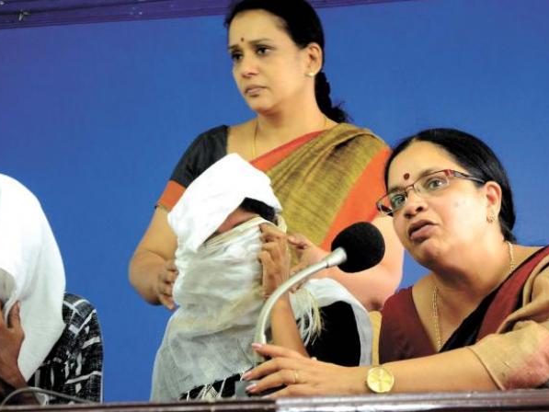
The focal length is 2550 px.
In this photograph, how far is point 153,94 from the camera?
6.47m

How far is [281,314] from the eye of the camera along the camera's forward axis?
4.88m

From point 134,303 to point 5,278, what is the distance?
1.07 m

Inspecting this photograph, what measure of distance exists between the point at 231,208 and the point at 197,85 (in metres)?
1.38

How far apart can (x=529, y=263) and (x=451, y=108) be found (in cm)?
132

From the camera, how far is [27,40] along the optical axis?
6.62 metres

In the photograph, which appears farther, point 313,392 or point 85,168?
point 85,168

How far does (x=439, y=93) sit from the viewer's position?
20.4 ft

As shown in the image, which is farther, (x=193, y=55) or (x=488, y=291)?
(x=193, y=55)

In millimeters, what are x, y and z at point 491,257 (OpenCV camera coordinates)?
(433, 104, 5085)

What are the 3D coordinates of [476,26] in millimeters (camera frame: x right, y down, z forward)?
(497, -442, 6274)

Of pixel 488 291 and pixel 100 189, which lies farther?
pixel 100 189

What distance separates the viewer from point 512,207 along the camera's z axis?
5.37 m

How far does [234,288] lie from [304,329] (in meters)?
0.17

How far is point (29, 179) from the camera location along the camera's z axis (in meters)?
6.36

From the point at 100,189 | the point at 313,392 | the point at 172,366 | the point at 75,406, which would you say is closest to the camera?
the point at 75,406

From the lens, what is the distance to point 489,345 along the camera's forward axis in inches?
179

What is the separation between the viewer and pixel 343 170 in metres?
6.04

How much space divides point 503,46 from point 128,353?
1.19 meters

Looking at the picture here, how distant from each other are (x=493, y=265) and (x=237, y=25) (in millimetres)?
1425

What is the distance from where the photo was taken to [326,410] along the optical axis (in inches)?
138

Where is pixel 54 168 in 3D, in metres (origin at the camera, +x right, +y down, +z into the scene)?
(-0.55, -0.09, 6.40)

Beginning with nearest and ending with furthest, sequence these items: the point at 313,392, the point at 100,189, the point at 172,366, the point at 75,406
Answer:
the point at 75,406 < the point at 313,392 < the point at 172,366 < the point at 100,189
